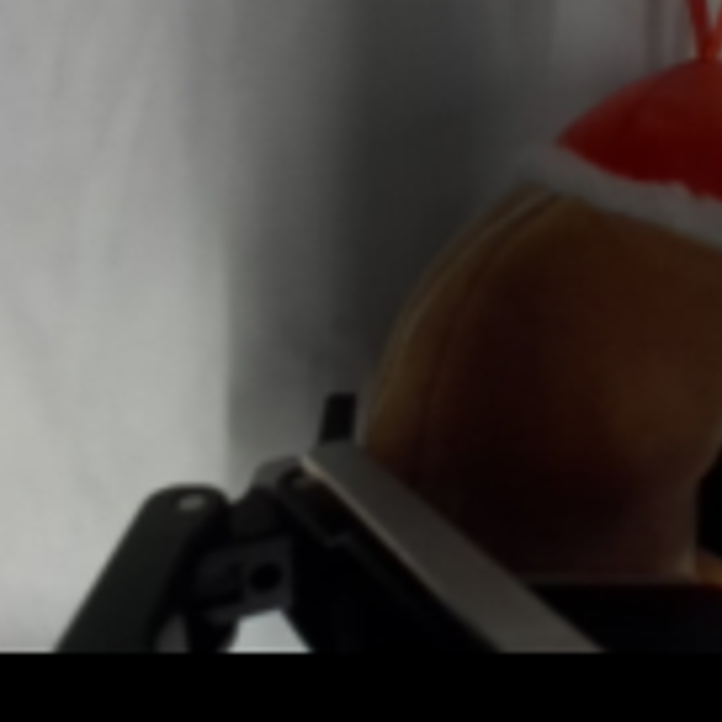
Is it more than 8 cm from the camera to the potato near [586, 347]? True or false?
True.
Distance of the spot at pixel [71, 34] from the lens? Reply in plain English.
14.4 cm.
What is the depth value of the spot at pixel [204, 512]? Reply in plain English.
It's roughly 10.2 cm from the lens.
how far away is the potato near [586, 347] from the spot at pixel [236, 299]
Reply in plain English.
~8.7 cm
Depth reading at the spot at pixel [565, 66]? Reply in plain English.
It's about 14.7 cm away.
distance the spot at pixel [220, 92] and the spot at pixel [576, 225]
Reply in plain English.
It comes to 8.8 cm.
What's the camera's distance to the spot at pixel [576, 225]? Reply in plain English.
It's 11.8 cm away.
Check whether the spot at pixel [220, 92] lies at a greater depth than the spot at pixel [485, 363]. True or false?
True.
